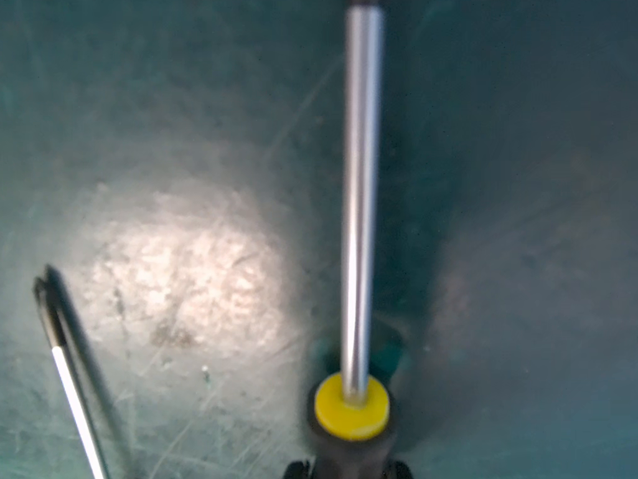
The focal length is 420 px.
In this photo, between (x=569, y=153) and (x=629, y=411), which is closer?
(x=569, y=153)

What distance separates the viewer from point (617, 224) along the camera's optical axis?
65mm

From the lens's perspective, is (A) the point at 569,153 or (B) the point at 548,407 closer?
(A) the point at 569,153

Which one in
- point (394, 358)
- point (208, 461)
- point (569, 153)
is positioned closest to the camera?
point (569, 153)

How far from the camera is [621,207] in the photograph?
0.208 ft

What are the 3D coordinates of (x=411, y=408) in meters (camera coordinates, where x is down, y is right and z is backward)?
(0.034, 0.020, -0.087)

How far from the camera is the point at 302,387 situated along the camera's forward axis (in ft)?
0.284

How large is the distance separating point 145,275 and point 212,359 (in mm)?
21

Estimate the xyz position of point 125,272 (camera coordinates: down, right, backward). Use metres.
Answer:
(0.006, -0.035, -0.077)

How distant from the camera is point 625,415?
83 mm

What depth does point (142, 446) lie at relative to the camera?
100 millimetres

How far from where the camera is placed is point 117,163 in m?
0.067

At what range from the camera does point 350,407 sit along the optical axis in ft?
0.247

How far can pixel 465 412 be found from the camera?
86 millimetres

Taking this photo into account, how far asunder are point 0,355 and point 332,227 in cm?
7.7

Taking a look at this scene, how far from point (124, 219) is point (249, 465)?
0.064 meters

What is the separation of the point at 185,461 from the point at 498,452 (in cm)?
7.5

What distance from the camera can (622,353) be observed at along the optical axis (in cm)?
7.6

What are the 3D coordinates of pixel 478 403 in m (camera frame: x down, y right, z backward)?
(0.032, 0.033, -0.085)

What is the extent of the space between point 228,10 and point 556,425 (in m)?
0.094

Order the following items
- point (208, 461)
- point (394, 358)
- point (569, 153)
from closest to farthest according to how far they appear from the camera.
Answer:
point (569, 153) → point (394, 358) → point (208, 461)

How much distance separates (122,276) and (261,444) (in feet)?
0.160

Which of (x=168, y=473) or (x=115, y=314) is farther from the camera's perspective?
(x=168, y=473)
